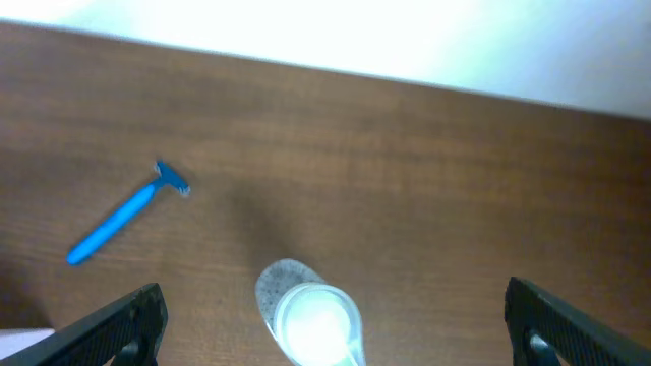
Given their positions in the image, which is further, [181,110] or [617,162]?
[617,162]

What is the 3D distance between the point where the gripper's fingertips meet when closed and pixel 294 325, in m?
0.063

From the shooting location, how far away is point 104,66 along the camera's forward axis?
353mm

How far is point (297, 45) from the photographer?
368 mm

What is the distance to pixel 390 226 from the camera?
33.8cm

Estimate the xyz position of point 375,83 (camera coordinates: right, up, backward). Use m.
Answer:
(0.064, 0.119, -0.397)

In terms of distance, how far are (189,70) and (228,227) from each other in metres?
0.185

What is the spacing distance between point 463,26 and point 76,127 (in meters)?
0.399

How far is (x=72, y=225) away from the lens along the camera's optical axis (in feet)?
0.967

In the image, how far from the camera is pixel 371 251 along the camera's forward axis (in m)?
0.326

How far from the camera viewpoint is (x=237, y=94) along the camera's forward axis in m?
0.365

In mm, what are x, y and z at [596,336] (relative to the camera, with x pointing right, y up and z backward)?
(54, -30, -64)

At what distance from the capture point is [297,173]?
1.124 feet

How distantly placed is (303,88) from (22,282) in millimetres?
317

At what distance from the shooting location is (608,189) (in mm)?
395

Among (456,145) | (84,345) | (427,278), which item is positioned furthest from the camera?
(456,145)

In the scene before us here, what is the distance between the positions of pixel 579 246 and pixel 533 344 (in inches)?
14.42

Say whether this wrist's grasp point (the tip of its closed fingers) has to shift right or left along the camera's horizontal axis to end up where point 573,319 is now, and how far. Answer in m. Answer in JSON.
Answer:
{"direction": "right", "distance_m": 0.054}

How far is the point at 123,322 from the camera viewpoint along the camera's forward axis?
0.076 metres

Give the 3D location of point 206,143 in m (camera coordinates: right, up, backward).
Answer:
(-0.119, 0.040, -0.339)

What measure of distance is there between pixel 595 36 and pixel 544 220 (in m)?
0.194

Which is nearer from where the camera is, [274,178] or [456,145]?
[274,178]

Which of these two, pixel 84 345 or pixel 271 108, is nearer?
pixel 84 345

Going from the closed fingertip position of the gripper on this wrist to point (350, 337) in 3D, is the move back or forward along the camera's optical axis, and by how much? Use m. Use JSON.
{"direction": "forward", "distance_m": 0.053}

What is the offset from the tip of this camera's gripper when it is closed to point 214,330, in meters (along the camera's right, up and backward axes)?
(-0.093, -0.093, -0.188)

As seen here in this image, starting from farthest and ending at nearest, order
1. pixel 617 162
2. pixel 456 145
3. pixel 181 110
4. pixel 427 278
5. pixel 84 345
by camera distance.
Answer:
pixel 617 162 > pixel 456 145 > pixel 181 110 > pixel 427 278 > pixel 84 345

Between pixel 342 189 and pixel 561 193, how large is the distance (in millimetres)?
263
